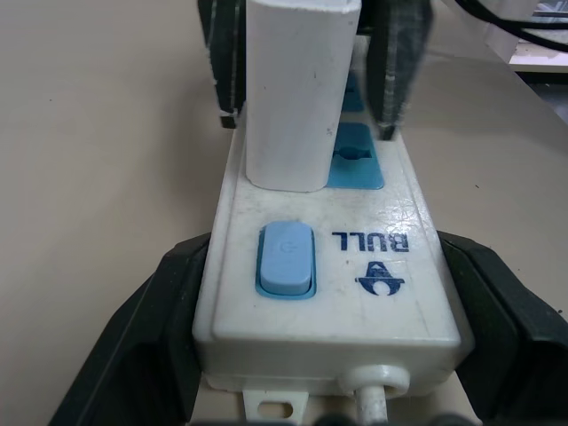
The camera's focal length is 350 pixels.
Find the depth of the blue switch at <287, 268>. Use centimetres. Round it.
~8 cm
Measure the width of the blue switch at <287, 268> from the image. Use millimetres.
~12 mm
